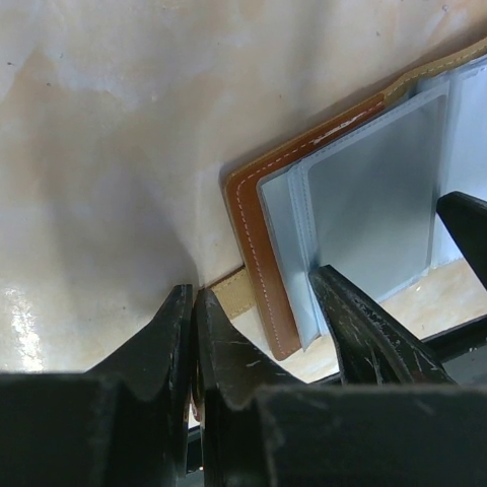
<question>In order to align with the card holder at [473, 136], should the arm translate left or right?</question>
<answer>right</answer>
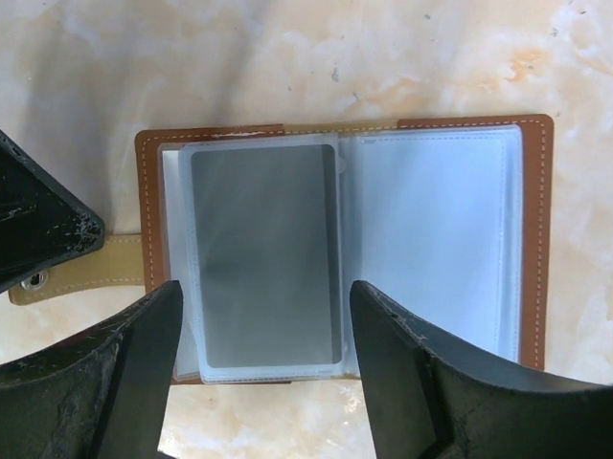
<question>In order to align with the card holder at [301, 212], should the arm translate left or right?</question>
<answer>right</answer>
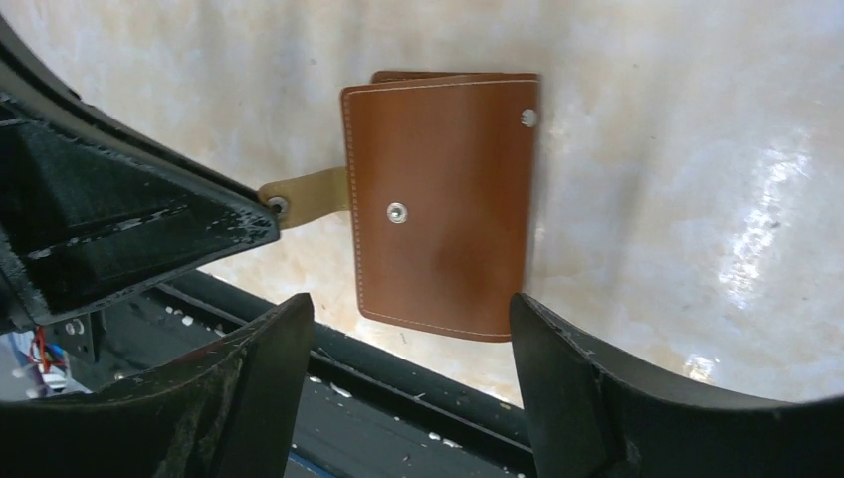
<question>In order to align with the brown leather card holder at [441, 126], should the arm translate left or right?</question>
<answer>right</answer>
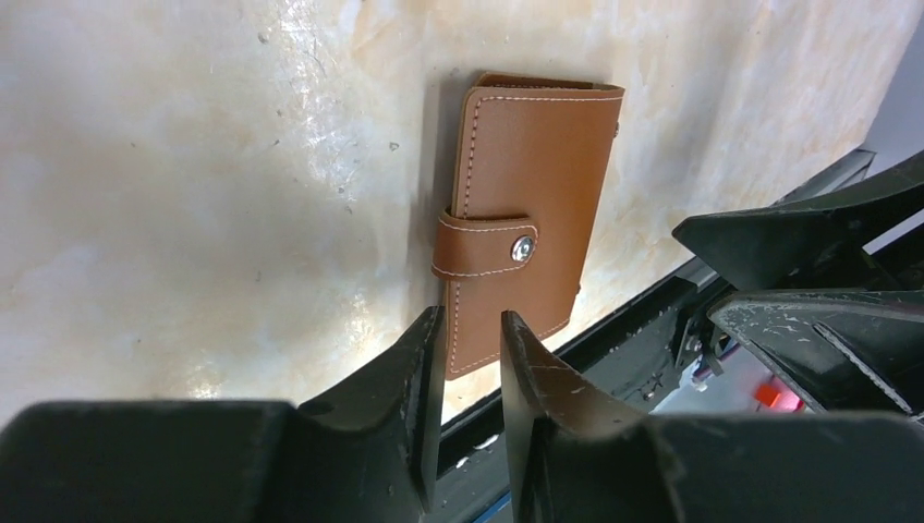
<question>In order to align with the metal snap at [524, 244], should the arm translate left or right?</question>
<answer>right</answer>
